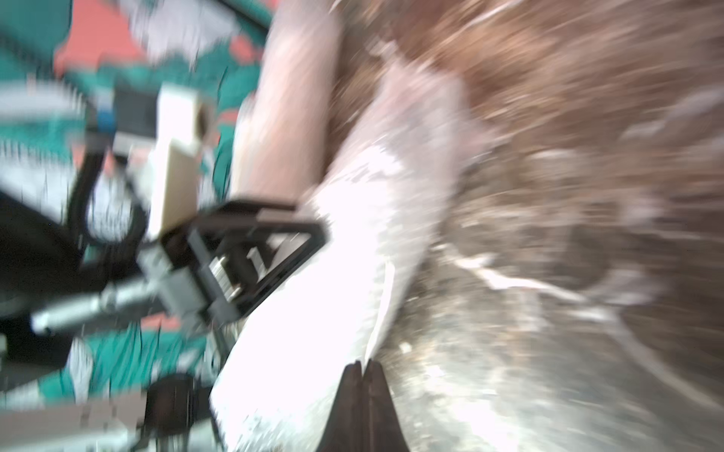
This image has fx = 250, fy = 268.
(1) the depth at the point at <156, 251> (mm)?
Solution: 144 mm
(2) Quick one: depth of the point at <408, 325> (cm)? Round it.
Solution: 20 cm
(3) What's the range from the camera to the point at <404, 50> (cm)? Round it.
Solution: 25 cm
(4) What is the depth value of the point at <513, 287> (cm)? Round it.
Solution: 15 cm
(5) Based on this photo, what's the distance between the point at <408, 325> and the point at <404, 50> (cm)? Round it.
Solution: 25 cm
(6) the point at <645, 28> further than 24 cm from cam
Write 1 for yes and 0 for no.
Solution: 0
